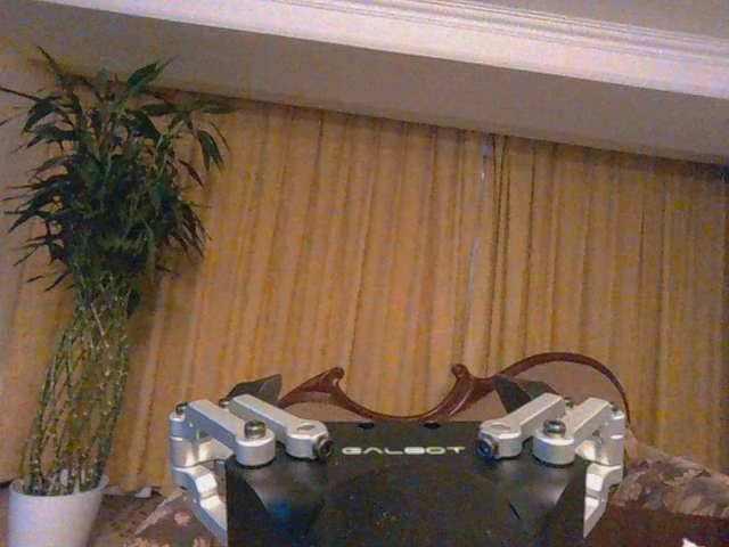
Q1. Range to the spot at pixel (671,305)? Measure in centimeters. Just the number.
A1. 269.1

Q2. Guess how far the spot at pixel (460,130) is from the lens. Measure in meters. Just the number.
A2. 2.725

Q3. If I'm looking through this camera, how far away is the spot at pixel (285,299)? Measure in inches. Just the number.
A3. 100.8

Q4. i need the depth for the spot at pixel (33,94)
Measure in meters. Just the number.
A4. 2.331

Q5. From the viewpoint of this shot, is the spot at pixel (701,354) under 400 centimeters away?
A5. yep

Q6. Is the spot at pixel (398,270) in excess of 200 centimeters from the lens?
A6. yep

